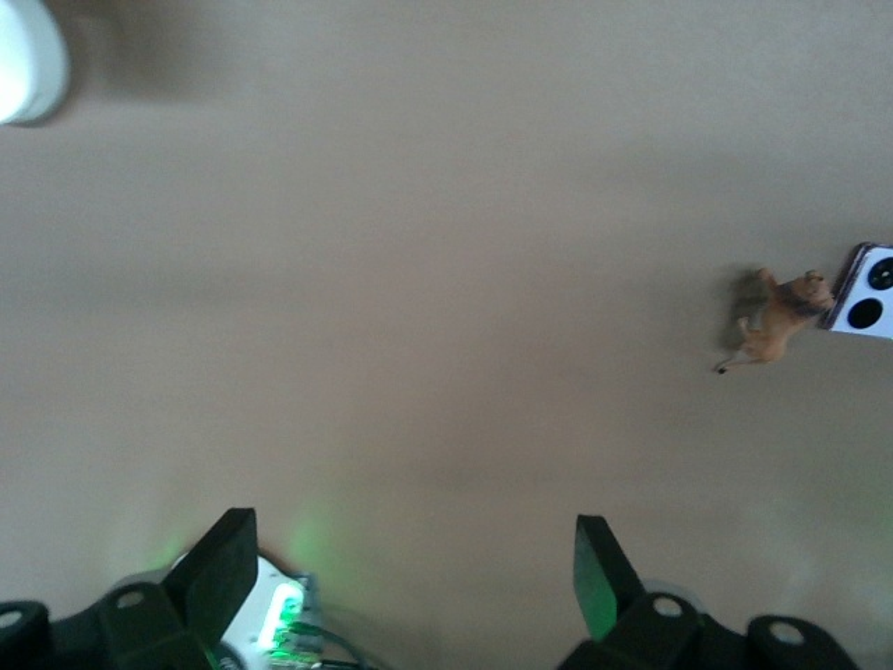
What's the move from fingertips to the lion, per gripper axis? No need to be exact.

29 cm to the right, then 6 cm up, then 31 cm forward

